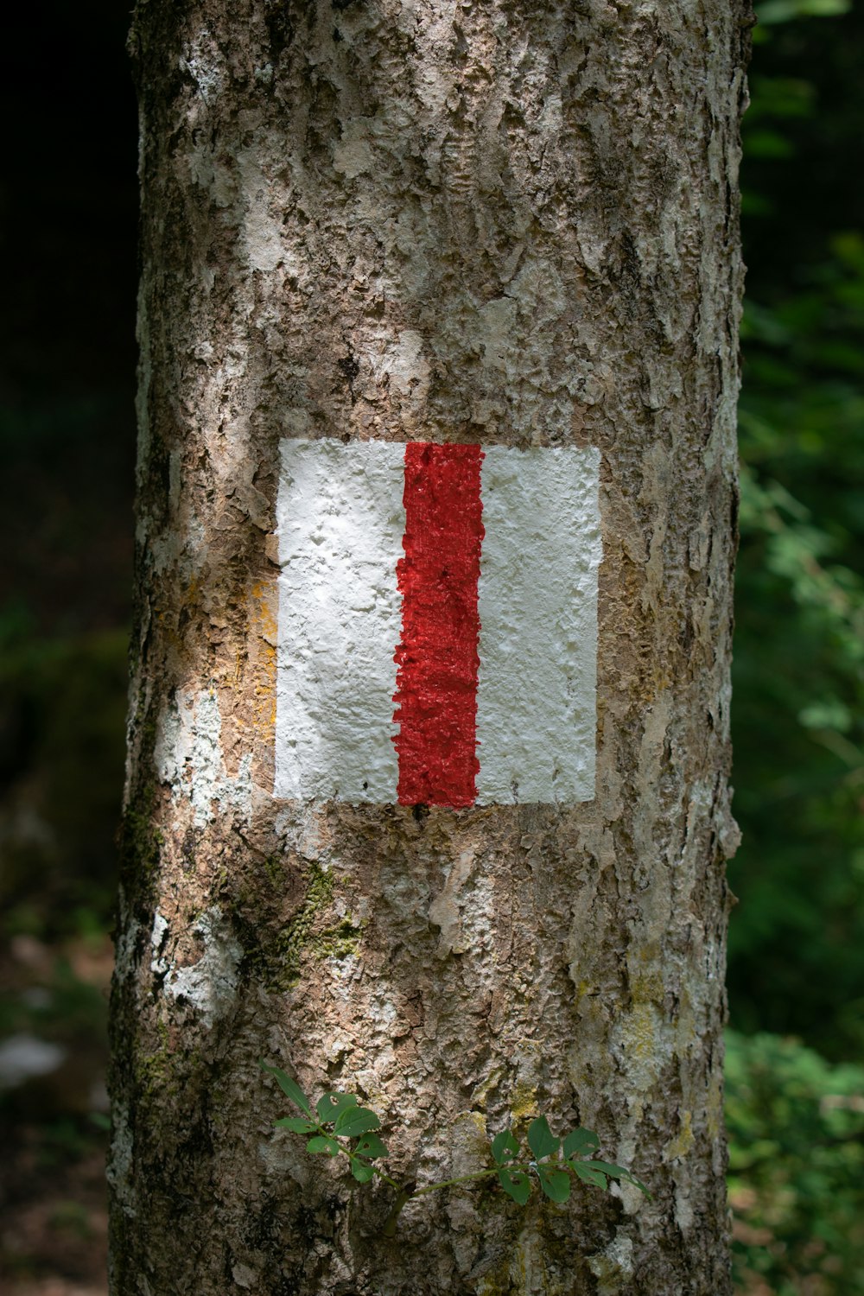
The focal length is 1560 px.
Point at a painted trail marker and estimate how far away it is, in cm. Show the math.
Pixel: (438, 624)
Opposite edges: (433, 445), (443, 805)
Apparent size = √((443 - 433)² + (805 - 445)²) = 360 px
Real size ≈ 14.5 cm
Distance from the camera = focal length × real size / apparent size = 1560 × 14.5 / 360 = 62.8 cm
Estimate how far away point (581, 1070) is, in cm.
64.2
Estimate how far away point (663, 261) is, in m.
0.646
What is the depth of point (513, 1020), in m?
0.630
